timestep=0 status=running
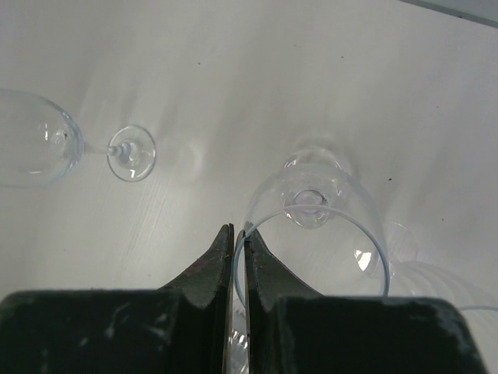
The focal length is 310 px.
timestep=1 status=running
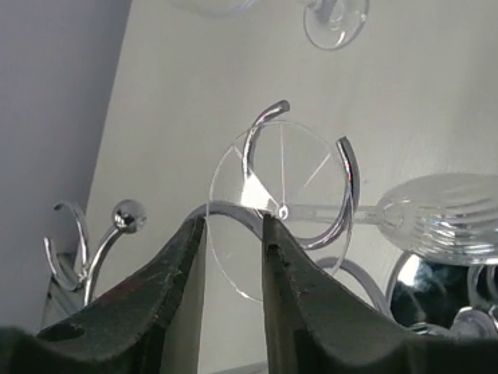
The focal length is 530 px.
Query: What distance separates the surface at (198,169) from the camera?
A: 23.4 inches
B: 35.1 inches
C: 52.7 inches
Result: A
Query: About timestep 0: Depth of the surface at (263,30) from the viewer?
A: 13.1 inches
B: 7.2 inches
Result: A
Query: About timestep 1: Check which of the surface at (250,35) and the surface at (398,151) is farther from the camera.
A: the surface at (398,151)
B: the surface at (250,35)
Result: B
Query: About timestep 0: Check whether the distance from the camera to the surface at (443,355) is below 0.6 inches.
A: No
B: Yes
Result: A
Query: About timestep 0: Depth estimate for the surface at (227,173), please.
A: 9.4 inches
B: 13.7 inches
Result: B
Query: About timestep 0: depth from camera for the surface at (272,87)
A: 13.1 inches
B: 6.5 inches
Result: A
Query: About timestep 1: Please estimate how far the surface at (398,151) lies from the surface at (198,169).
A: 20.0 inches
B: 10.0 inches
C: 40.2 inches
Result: B
